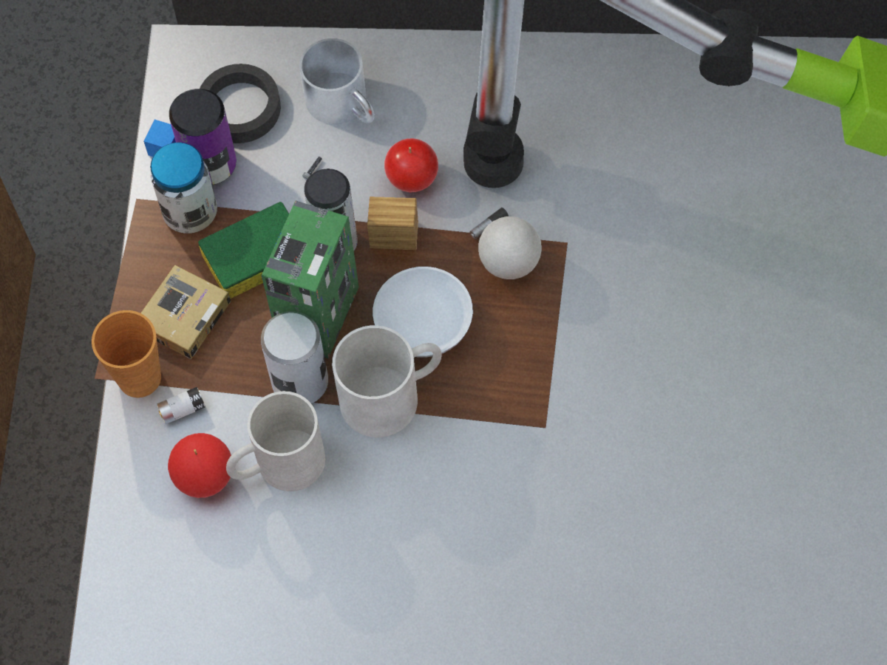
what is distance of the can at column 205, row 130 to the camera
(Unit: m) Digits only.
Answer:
2.27
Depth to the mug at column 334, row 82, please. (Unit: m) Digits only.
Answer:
2.44
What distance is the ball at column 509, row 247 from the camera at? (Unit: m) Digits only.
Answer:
2.25
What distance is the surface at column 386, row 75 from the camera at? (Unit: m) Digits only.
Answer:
2.44
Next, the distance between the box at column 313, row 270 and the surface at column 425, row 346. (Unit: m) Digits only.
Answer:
0.15
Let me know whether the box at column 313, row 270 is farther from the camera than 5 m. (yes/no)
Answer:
no
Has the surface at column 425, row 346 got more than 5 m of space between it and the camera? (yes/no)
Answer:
no
